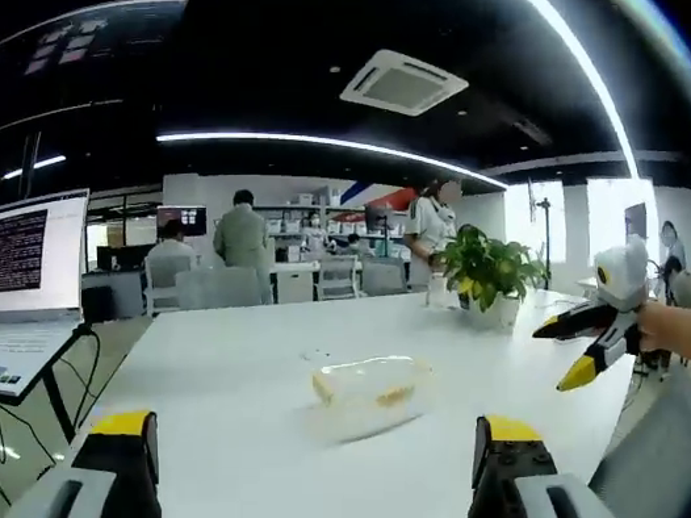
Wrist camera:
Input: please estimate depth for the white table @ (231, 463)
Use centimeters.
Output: ~25.0 cm
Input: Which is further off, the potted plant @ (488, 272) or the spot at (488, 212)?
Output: the spot at (488, 212)
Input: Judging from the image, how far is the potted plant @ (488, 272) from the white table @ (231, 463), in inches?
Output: ~32.8 in
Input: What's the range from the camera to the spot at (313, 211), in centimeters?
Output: ~609.6 cm
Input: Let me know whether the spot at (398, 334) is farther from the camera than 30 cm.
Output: yes
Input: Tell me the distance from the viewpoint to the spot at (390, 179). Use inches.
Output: ~258.4 in
